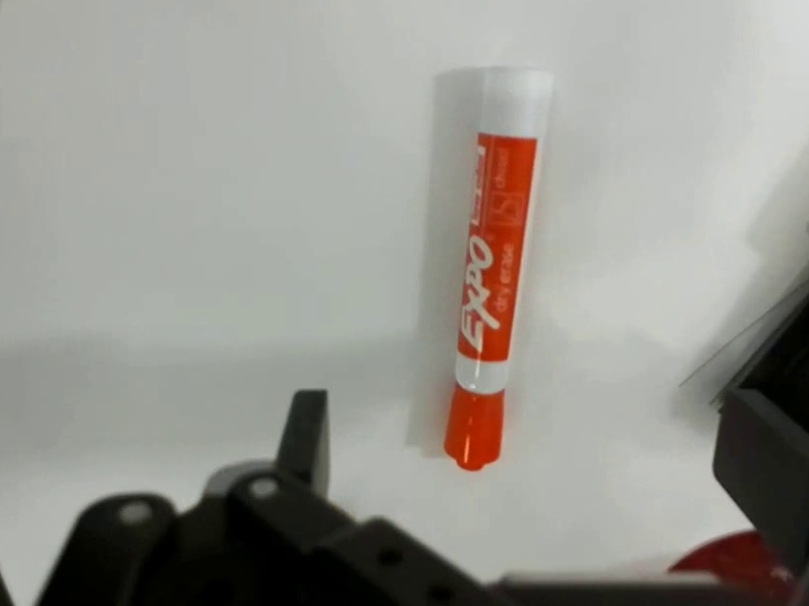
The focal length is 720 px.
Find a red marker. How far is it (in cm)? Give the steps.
Pixel: (497, 246)
Edges: (471, 471), (519, 71)
Apparent size = sqrt((519 - 471)**2 + (471 - 71)**2) = 403 px
True size ~ 11.8 cm
Distance = focal length * true size / apparent size = 720 * 11.8 / 403 = 21.1 cm
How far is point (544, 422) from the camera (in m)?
0.24
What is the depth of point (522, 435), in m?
0.24
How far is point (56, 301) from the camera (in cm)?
22.1
